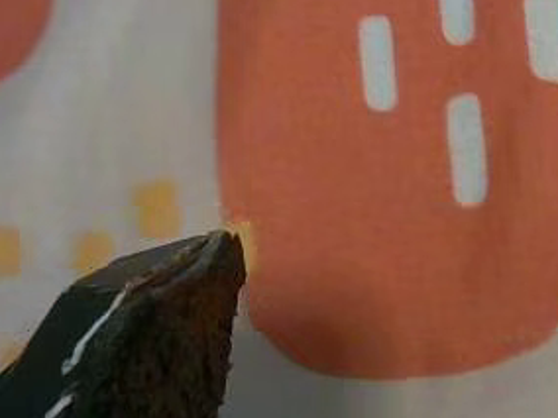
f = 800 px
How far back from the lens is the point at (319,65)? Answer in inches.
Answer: 5.0 inches
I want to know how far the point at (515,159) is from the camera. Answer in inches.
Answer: 4.5 inches
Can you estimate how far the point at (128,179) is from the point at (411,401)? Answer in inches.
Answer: 2.4 inches
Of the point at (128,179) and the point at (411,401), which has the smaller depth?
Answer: the point at (411,401)
